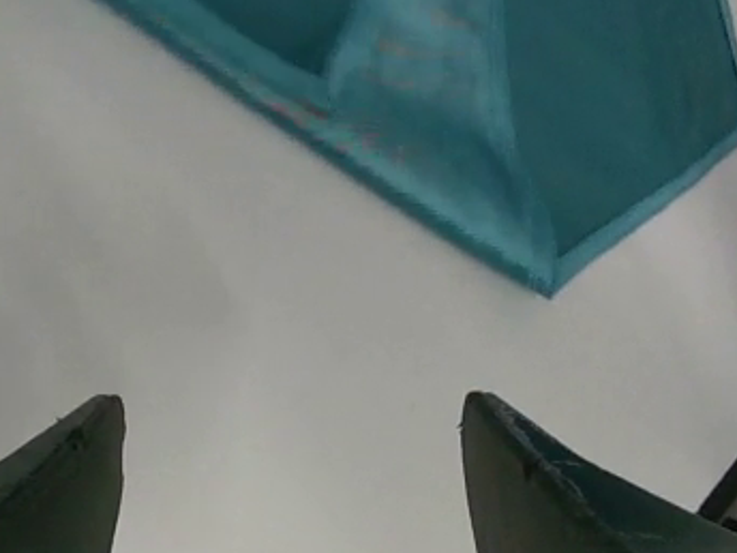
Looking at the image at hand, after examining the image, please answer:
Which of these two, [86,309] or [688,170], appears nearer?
[86,309]

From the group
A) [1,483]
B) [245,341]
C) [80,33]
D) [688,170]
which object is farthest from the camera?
[688,170]

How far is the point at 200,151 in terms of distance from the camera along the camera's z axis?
0.212 m

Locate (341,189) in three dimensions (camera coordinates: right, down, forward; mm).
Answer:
(-8, -25, 238)

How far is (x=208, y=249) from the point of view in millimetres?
214

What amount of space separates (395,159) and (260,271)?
0.181 ft

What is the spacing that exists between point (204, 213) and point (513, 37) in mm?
125

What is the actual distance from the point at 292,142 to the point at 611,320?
14.7 centimetres

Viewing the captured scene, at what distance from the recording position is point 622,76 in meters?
0.311

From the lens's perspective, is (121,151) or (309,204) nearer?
(121,151)

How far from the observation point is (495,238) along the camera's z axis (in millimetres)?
273

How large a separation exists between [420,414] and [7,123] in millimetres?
145

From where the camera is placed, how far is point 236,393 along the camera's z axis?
0.220 m

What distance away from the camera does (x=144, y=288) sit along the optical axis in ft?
0.669

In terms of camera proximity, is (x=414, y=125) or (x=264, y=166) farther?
(x=414, y=125)

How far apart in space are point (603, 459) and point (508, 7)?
0.535 feet

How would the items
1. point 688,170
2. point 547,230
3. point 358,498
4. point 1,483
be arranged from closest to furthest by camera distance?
point 1,483
point 358,498
point 547,230
point 688,170

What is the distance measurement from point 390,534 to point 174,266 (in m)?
0.108

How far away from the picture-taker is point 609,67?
307mm

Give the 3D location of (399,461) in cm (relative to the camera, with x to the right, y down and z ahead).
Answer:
(0.9, 5.6, 25.3)

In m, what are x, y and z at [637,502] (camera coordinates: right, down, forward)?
(0.030, 0.026, 0.096)

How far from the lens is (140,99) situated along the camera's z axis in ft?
0.664

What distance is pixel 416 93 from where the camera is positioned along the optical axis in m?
0.252
